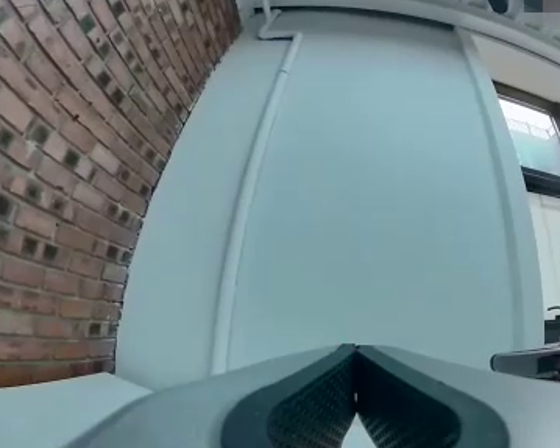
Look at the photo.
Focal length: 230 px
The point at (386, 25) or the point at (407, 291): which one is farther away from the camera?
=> The point at (386, 25)
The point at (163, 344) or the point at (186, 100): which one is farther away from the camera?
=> The point at (186, 100)
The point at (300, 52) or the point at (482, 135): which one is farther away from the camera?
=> The point at (300, 52)
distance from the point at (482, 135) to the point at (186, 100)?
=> 125.5 cm
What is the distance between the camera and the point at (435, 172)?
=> 67.7 cm
